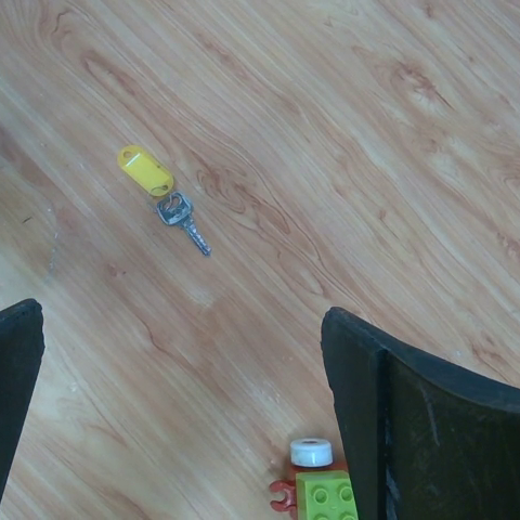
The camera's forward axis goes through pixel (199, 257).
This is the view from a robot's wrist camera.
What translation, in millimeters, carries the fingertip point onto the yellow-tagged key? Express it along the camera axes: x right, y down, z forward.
(-34, -82, 195)
